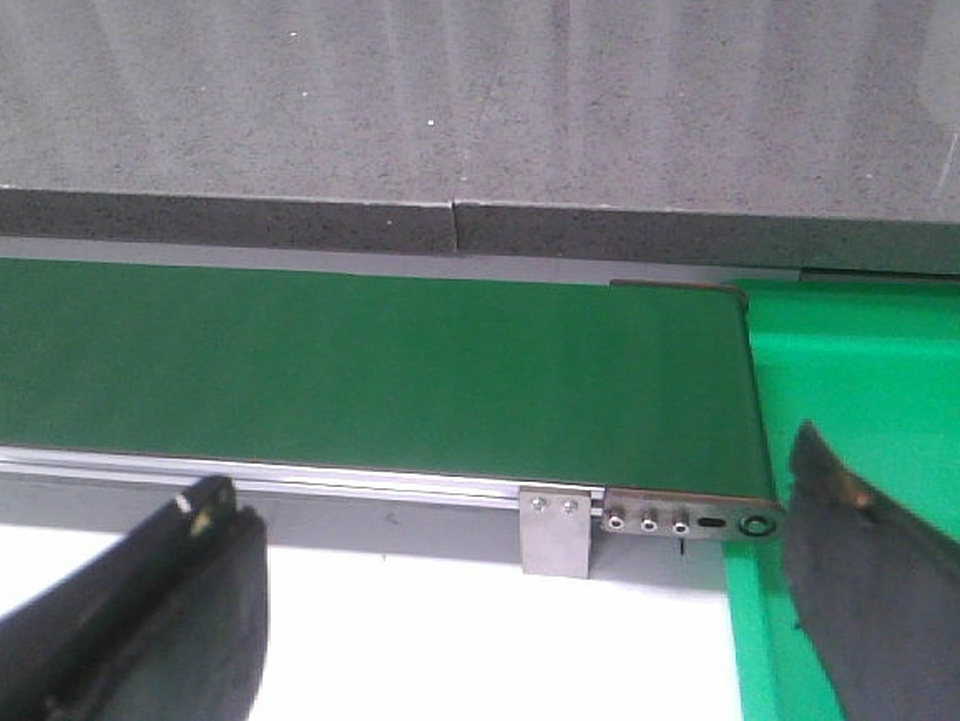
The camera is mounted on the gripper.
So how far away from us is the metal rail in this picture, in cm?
39.1 centimetres.
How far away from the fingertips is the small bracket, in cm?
28.9 centimetres.
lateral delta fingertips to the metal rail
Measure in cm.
Left: 9.7 centimetres.
